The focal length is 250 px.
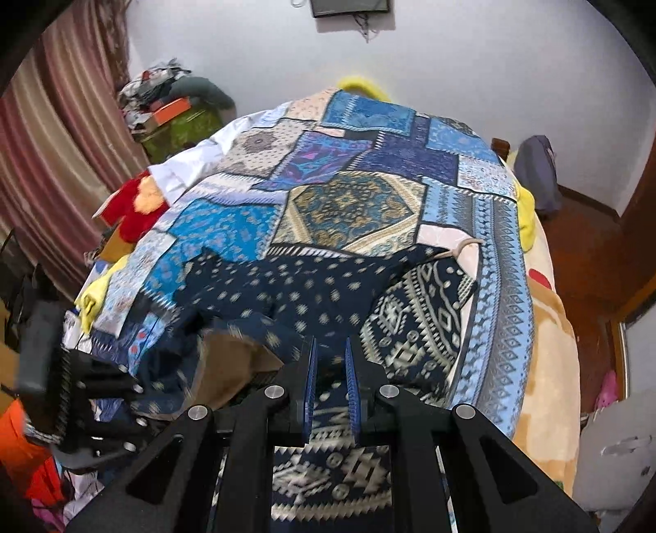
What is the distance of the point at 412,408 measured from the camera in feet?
0.218

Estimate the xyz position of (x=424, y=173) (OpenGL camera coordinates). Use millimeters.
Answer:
(184, 201, -435)

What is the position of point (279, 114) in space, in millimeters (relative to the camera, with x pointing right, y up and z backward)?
(-160, 520, -672)

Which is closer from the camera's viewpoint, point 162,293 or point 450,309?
point 450,309

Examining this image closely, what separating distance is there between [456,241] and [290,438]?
0.325 meters

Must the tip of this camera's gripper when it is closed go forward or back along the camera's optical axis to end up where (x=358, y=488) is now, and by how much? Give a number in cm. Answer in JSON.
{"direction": "forward", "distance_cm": 2.1}

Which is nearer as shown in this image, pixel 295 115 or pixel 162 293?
pixel 162 293

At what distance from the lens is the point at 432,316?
0.860 ft

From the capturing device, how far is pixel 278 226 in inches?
17.51

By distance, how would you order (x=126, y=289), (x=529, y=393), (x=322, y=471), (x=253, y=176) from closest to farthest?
(x=322, y=471), (x=529, y=393), (x=126, y=289), (x=253, y=176)

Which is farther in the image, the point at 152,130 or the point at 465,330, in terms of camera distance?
the point at 152,130

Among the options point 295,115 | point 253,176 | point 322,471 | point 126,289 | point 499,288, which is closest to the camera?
point 322,471

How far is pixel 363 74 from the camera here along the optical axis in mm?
1069

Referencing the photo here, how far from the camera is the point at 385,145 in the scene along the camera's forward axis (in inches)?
22.08

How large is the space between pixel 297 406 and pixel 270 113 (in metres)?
0.876

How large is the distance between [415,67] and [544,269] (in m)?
1.260

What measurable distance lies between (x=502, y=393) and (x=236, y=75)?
6.354 feet

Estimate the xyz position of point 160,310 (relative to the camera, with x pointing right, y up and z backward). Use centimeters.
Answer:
(-32.8, -6.4, -40.4)

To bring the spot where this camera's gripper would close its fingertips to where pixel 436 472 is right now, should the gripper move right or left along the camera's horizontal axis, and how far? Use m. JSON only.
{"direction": "right", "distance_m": 0.023}

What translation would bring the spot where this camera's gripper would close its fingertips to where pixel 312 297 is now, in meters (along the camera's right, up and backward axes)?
(-0.022, 0.013, -0.168)

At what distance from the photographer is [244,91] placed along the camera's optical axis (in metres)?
1.285

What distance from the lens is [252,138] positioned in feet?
2.083

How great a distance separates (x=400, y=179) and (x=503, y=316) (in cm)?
28.3

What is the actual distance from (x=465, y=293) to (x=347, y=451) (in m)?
0.215

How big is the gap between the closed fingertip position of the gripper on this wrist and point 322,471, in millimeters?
131

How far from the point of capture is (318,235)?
0.384 meters

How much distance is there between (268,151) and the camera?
60.3 cm
